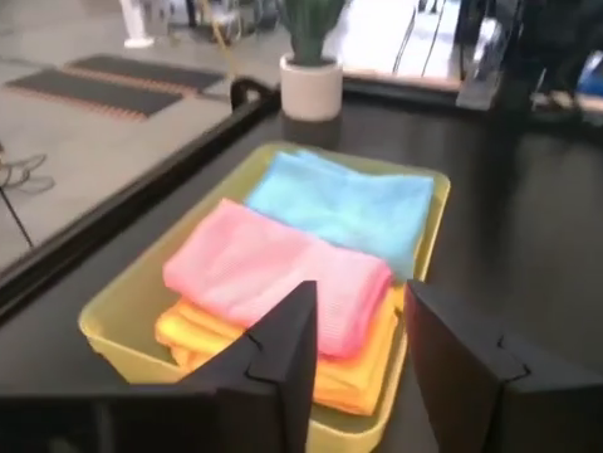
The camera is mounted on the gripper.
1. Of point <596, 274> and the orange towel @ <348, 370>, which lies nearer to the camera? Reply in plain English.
The closer one is the orange towel @ <348, 370>.
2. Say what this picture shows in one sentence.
A robot gripper is positioned over a yellowish bin of folded blue, pink and orange cloths on a black table.
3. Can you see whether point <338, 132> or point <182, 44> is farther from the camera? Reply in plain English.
Point <182, 44> is more distant.
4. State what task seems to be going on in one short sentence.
The gripper seems to be placing folded cloths into a bin or picking them out of it.
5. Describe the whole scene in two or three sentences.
A yellowish bin holding folded blue, pink and orange cloths sits on a black tabletop, with two dark gripper fingers in the foreground. Behind the bin is a green plant in a white pot near the table's edge. The blurry background shows a light floor with dark mats and some cables.
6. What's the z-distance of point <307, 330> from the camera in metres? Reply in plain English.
The camera is 0.079 metres from point <307, 330>.
